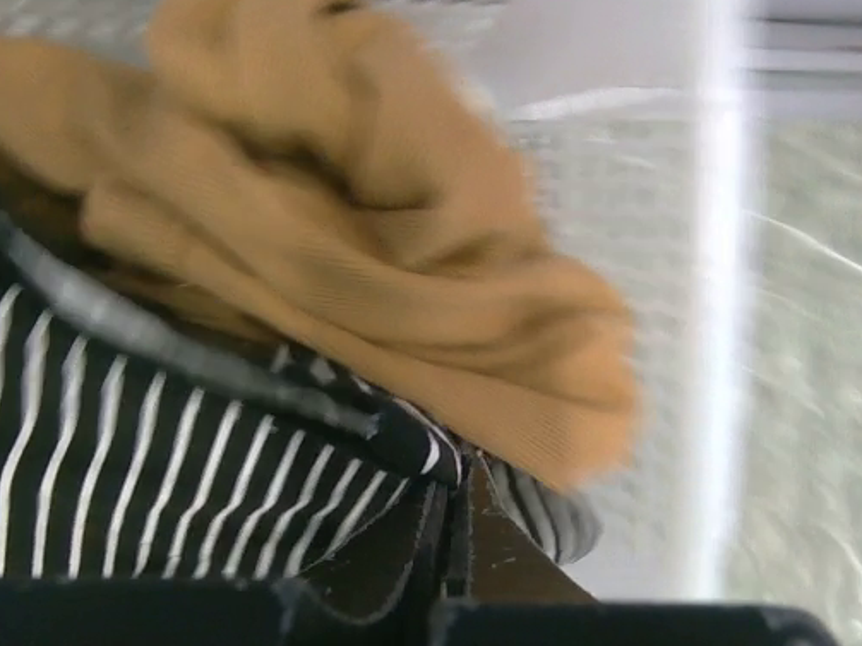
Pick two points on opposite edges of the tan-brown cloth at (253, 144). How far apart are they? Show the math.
True size ≈ 18.4 cm
Edge pixels: (23, 39), (628, 315)
Apparent size = √((628 − 23)² + (315 − 39)²) = 665 px
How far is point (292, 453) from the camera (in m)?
0.178
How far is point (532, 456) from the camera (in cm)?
17.4
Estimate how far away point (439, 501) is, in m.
0.113
